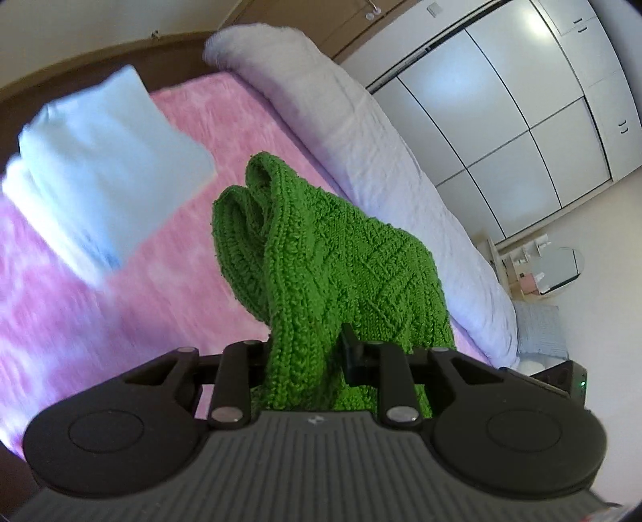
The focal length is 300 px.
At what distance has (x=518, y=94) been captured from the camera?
1460 millimetres

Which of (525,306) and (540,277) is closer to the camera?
(525,306)

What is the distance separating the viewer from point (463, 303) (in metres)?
1.080

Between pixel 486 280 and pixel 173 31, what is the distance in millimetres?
2371

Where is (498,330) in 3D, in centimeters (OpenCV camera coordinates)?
(86.7, 34.5, 122.9)

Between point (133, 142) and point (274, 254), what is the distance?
34.1 centimetres

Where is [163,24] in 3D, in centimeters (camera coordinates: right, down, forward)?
(-93.1, -141.6, 122.4)

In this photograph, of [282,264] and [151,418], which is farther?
[282,264]

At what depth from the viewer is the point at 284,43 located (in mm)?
776

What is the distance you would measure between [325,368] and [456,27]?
2.052 m

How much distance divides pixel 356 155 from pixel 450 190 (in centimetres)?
152.0

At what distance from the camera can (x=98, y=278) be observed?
314mm

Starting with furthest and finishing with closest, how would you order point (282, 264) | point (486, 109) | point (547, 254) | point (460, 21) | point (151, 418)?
point (547, 254) > point (486, 109) > point (460, 21) > point (282, 264) > point (151, 418)

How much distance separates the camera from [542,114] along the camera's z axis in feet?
4.853

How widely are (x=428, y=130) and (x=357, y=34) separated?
802 millimetres

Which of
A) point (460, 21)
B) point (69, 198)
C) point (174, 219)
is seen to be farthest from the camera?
point (460, 21)

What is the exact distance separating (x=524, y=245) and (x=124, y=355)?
2.588m

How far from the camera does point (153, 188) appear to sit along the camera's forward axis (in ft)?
1.125

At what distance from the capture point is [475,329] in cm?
112.9

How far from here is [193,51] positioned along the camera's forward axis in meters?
1.522

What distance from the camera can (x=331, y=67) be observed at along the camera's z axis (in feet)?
3.086

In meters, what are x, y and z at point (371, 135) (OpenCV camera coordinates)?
(0.179, -0.408, 0.932)
